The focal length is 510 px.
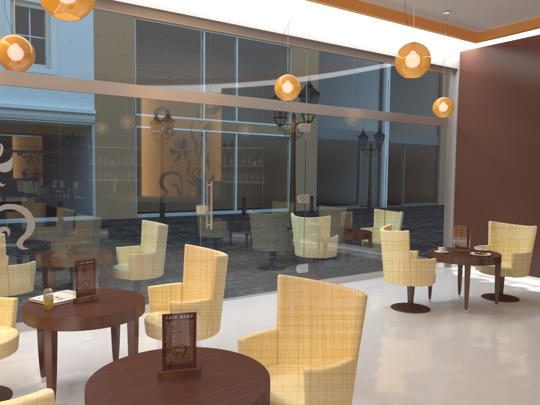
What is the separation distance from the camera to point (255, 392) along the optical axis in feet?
7.57

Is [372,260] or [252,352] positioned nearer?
[252,352]

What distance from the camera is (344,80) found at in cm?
755

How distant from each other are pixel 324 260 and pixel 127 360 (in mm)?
5088

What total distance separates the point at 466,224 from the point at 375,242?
6.25 ft

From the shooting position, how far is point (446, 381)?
4.13 m

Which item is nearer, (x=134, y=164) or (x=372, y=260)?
(x=134, y=164)

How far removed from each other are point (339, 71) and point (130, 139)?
3333 mm

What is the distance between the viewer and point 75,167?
547cm

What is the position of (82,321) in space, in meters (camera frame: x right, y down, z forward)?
(-1.27, 0.81, 3.46)

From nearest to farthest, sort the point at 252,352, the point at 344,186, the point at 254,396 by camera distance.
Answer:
1. the point at 254,396
2. the point at 252,352
3. the point at 344,186

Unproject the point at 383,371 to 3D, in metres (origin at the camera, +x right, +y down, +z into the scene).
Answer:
(0.97, 1.43, 4.31)

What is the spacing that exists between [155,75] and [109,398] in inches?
173

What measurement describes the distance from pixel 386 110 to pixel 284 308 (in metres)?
5.54

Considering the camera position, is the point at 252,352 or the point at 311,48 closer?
the point at 252,352

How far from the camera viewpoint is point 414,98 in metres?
8.43

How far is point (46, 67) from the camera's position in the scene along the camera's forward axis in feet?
17.2

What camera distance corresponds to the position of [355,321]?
9.10ft

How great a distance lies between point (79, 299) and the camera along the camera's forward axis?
12.6 ft

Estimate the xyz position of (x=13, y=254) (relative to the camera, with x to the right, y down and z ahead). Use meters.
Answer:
(-2.60, 0.53, 5.17)

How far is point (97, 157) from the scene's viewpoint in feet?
18.3

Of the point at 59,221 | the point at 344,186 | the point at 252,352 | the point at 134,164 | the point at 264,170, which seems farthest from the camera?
the point at 344,186

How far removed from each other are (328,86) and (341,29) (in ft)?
2.69
